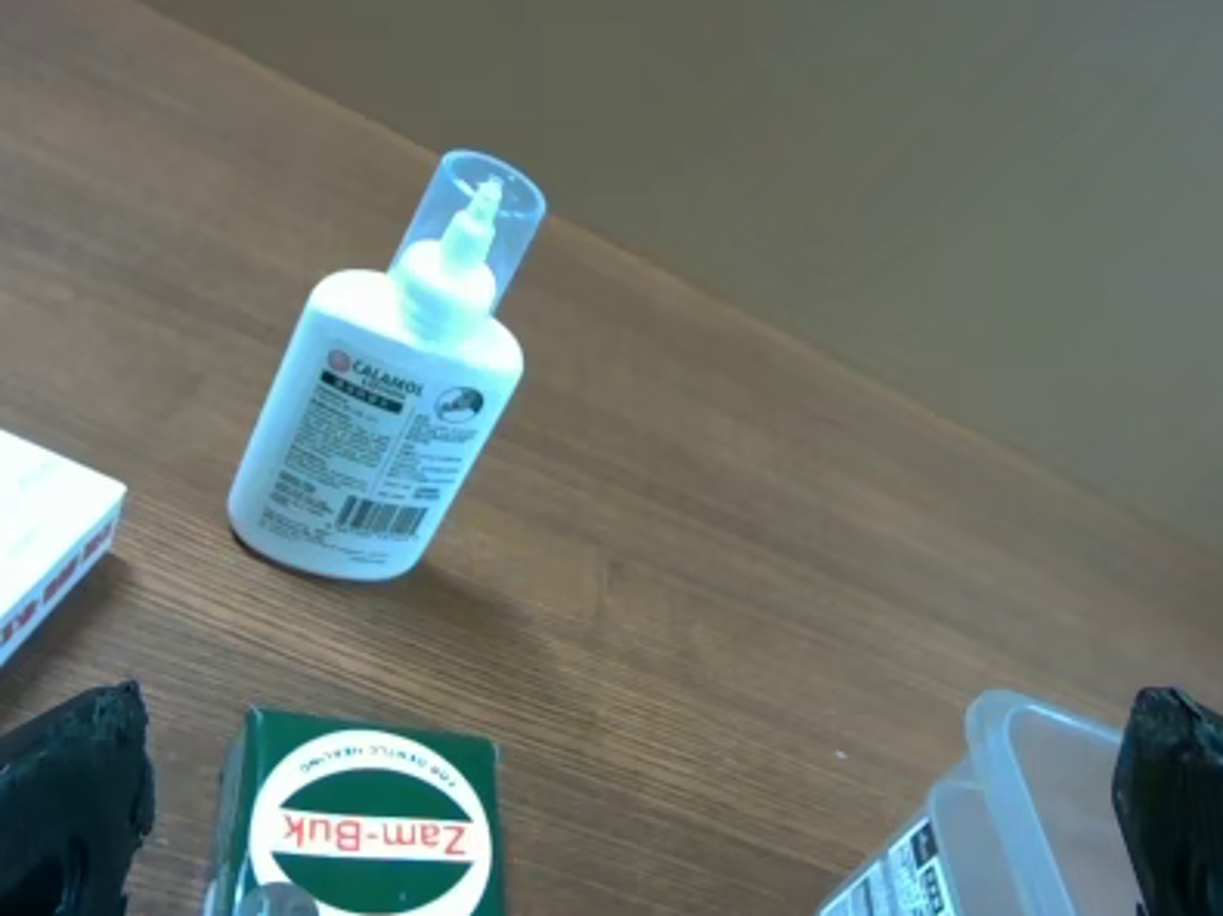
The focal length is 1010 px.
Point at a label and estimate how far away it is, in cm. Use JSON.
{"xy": [394, 428], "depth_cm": 28.1}
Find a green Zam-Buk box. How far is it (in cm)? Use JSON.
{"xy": [360, 803], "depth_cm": 23.5}
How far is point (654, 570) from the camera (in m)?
0.401
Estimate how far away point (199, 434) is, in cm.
33.5
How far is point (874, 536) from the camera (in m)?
0.509
